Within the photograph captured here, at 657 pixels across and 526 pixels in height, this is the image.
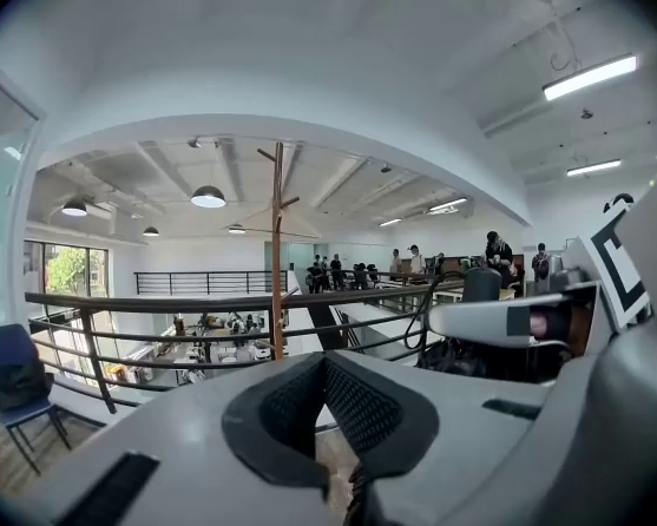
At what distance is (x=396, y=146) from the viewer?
130.7 cm

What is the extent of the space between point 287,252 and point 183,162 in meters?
4.51

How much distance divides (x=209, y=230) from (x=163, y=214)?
1683 mm

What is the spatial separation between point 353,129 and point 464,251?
5546 mm

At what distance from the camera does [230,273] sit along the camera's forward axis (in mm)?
5657

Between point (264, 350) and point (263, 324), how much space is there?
112.5 centimetres

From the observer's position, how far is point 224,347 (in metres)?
5.53

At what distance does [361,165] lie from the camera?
3924 mm

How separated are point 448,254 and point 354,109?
561.7 centimetres

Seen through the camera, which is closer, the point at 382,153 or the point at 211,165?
the point at 382,153

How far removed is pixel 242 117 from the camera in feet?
2.93

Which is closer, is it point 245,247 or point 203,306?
point 203,306

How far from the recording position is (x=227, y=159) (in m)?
3.31

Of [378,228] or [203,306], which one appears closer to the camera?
[203,306]

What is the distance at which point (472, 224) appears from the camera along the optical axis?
470.2 cm

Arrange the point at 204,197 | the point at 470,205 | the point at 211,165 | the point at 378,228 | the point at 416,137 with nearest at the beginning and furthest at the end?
the point at 416,137 → the point at 204,197 → the point at 211,165 → the point at 470,205 → the point at 378,228

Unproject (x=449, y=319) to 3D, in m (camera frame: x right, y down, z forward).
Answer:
(0.094, 0.043, 0.120)

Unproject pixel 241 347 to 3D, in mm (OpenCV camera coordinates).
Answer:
(-3108, 3041, 5609)

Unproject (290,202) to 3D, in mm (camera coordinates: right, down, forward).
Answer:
(-161, -263, 735)

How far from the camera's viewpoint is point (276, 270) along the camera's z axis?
70.4 centimetres

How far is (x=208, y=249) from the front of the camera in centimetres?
542.5

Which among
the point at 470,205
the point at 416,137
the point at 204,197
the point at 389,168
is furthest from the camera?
the point at 470,205

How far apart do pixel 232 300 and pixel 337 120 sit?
4.662 ft
